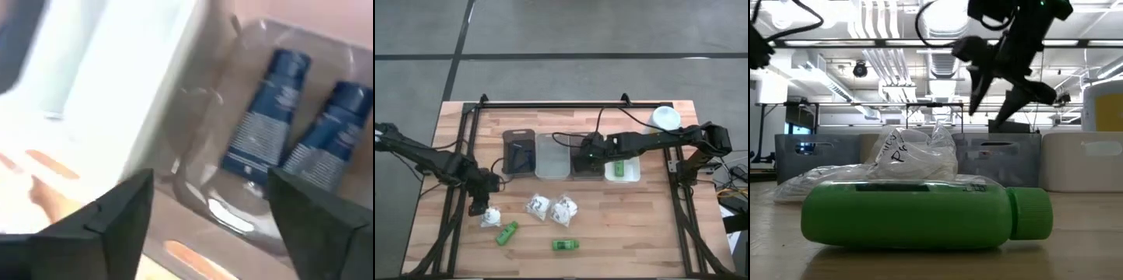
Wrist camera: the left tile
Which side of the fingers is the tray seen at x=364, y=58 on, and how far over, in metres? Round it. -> The left/right displacement of the tray seen at x=364, y=58 relative to the tool tip is 0.12 metres right.
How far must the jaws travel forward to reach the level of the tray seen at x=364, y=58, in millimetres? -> The approach-axis offset between the TCP and the tray seen at x=364, y=58 is 103 millimetres.
